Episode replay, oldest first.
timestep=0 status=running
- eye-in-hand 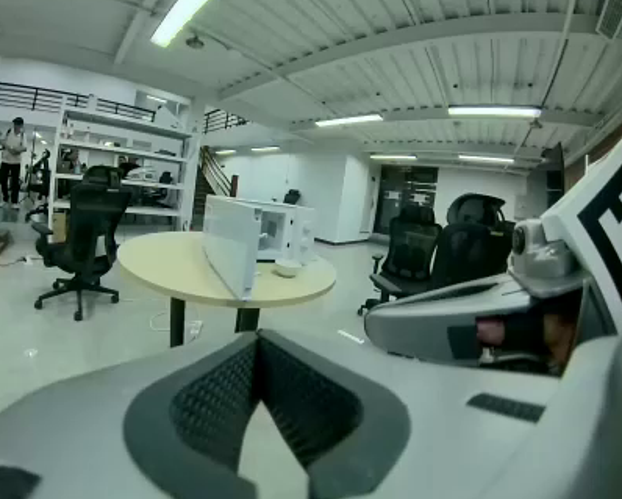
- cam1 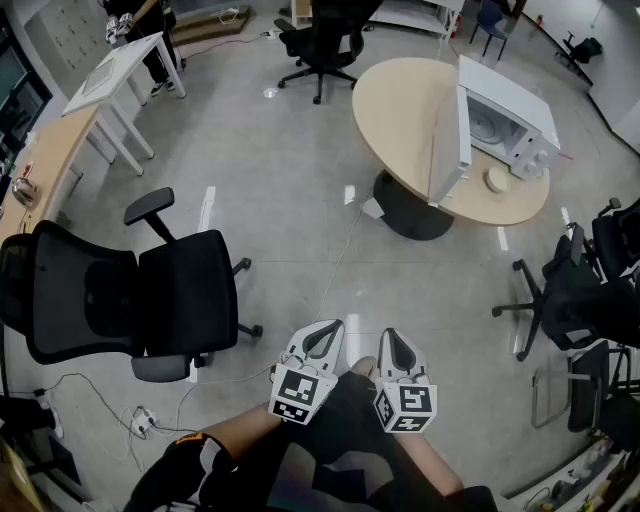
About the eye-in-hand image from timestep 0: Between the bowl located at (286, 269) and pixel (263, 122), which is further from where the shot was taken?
pixel (263, 122)
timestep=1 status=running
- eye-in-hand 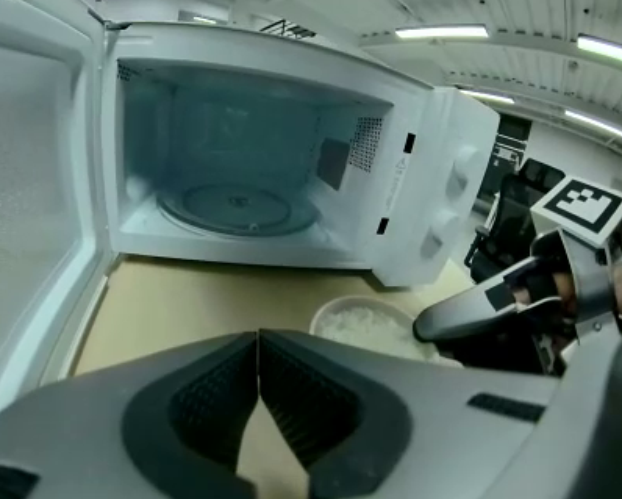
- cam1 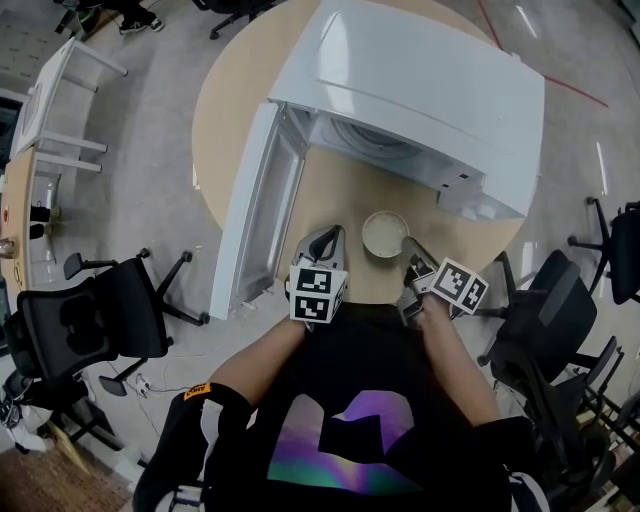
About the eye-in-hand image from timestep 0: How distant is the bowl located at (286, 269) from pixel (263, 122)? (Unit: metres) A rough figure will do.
4.6
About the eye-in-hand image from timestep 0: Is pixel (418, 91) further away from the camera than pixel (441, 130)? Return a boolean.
False
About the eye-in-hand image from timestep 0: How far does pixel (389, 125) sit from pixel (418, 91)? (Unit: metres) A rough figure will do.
1.4
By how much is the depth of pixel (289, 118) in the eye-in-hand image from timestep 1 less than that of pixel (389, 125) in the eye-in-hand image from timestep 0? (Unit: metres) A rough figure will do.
4.1
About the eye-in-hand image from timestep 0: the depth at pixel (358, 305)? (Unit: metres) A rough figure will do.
2.8
